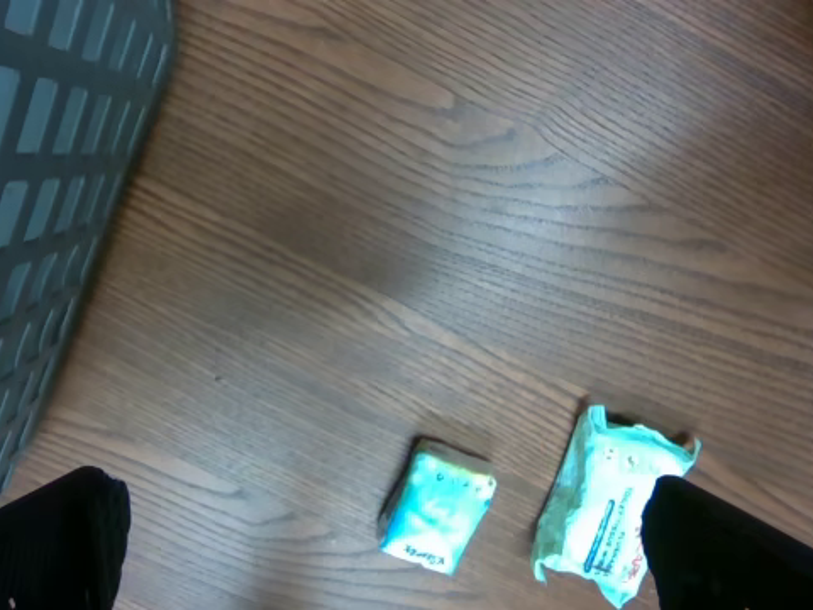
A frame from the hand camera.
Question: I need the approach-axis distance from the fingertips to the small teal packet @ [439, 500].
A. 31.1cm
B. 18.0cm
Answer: B.

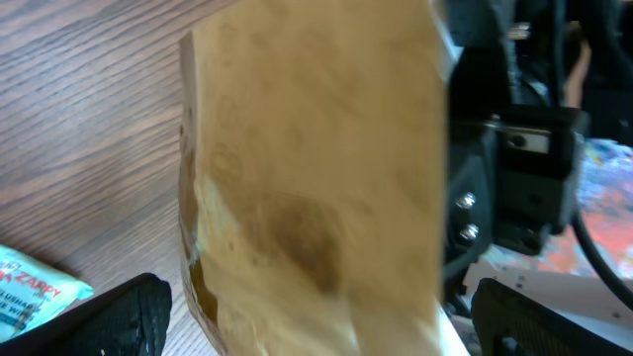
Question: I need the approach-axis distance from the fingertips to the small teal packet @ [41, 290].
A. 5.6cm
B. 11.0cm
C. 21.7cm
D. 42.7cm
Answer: B.

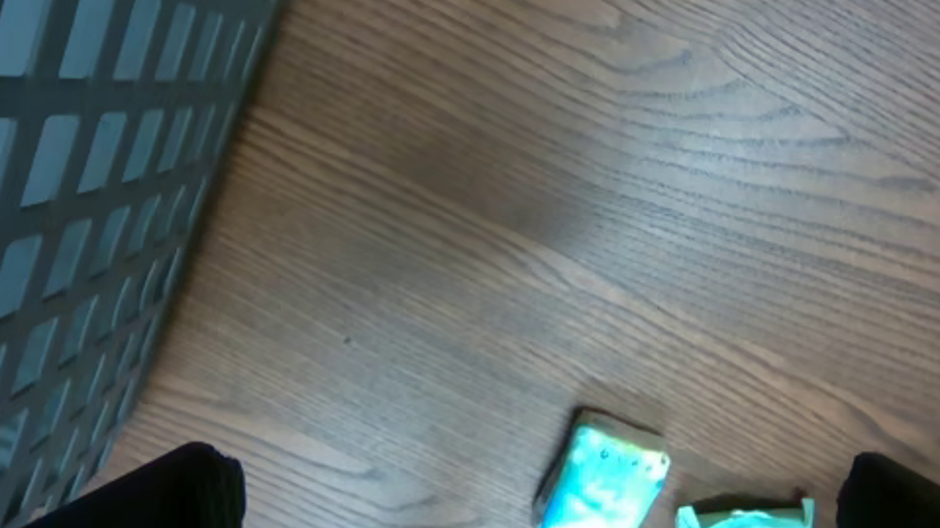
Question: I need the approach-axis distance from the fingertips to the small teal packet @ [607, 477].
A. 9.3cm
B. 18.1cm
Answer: B.

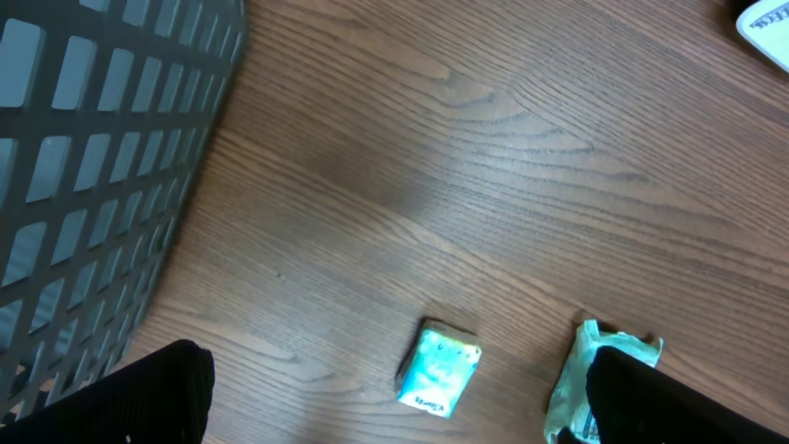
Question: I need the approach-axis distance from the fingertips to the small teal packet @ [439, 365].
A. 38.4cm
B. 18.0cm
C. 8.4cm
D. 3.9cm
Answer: B.

